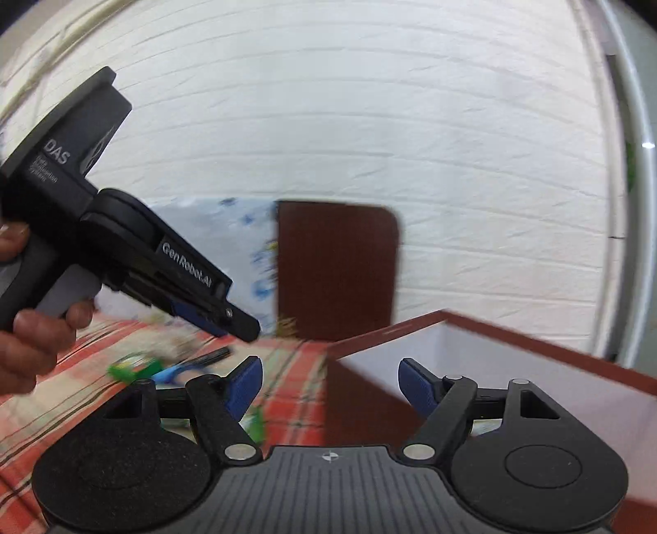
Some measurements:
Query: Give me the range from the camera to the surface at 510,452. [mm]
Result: I'd say 52 mm.
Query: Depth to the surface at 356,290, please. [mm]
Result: Approximately 480 mm.
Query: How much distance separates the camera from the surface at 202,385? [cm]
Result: Estimated at 8.6 cm.
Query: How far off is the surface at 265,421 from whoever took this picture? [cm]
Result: Around 32.7 cm.
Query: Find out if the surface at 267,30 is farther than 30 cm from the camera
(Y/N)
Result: Y
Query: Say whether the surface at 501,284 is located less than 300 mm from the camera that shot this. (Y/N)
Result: N
